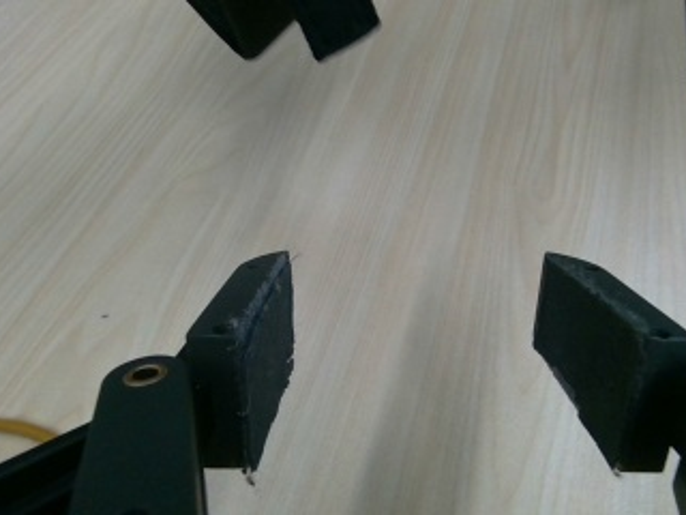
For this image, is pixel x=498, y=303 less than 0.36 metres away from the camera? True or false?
True
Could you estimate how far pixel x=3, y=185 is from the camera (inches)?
10.5 inches
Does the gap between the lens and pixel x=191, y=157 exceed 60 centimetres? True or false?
False
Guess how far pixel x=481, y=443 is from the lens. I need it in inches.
6.6 inches
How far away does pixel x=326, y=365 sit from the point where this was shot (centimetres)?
19.2 centimetres
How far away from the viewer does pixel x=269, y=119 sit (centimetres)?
27.1 centimetres
